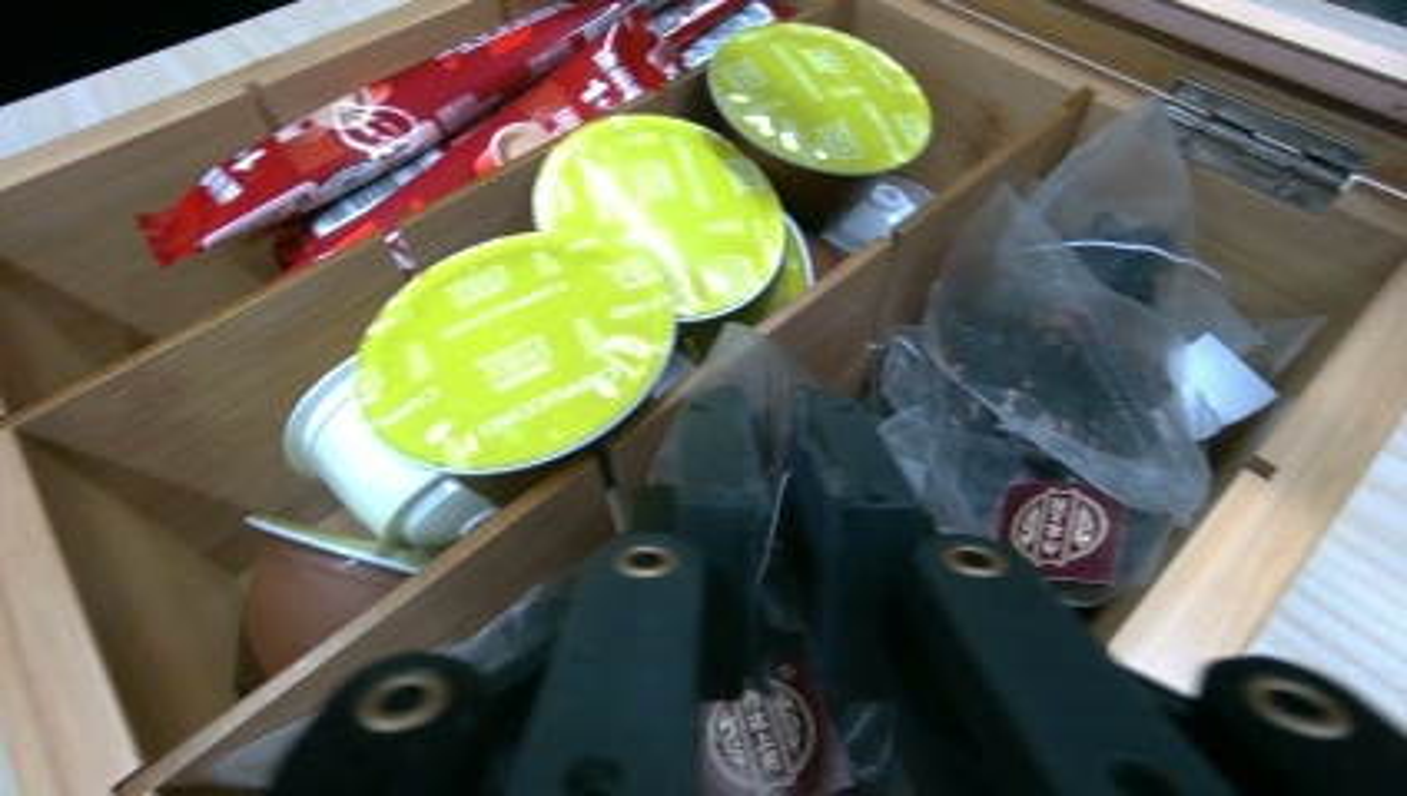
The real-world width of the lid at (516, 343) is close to 5.1 centimeters.
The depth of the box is 12.6 centimeters.
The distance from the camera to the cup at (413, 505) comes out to 13.9 centimeters.
